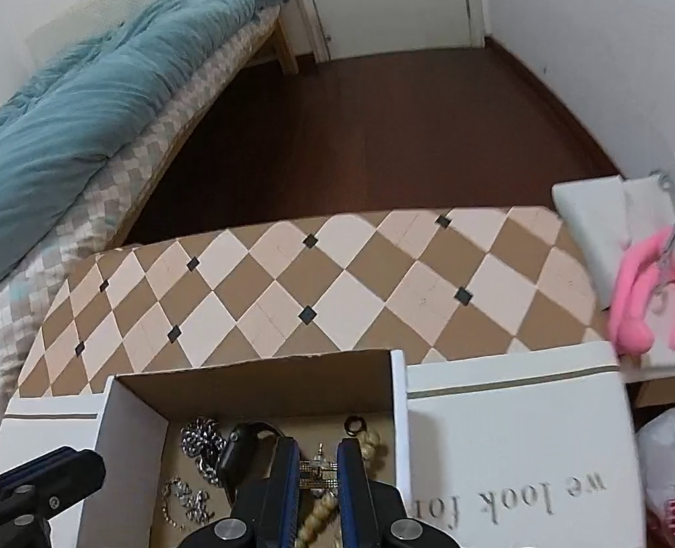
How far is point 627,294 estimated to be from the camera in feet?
1.692

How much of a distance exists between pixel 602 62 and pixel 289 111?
4.112 feet

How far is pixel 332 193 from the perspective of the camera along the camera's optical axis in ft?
3.920

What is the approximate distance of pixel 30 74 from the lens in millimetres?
1806

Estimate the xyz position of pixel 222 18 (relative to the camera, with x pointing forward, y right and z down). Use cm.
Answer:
(103.1, -32.8, -80.0)

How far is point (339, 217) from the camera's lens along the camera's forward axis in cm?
38.8

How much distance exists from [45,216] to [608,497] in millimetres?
705

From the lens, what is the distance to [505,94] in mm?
1491

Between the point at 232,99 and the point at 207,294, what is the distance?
1.918 metres

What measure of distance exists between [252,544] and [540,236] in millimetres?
339

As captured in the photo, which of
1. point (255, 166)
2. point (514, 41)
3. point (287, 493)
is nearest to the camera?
point (287, 493)

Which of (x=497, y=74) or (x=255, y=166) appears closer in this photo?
(x=255, y=166)

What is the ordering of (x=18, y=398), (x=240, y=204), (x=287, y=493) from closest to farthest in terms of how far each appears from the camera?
(x=287, y=493), (x=18, y=398), (x=240, y=204)

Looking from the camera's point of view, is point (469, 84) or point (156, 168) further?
point (469, 84)

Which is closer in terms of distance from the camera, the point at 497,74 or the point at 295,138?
the point at 295,138

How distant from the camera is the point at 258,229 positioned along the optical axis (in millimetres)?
401

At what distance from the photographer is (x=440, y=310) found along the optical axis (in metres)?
0.295

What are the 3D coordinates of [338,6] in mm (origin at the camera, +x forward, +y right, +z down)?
(1834, 26, -1445)

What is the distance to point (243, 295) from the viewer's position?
1.134 feet

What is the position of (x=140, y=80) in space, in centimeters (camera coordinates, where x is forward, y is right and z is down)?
(65.7, -36.6, -39.1)

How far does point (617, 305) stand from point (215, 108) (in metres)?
1.976

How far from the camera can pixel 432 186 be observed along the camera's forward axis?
1.135 metres

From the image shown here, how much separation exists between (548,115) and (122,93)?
4.653 feet
